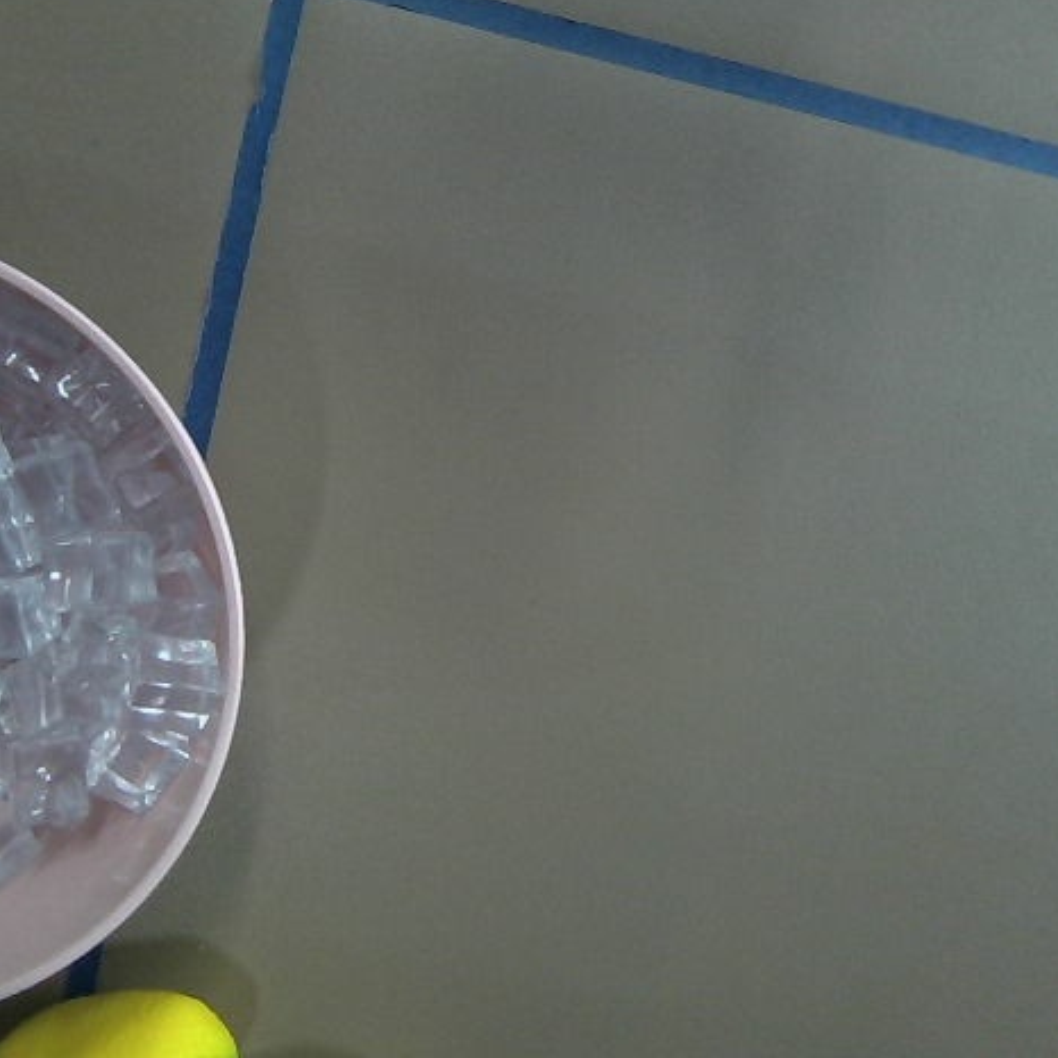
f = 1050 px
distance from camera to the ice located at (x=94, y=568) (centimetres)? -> About 29.5 centimetres
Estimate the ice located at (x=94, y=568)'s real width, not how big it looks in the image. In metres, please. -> About 0.021 metres
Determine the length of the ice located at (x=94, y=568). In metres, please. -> About 0.030 metres
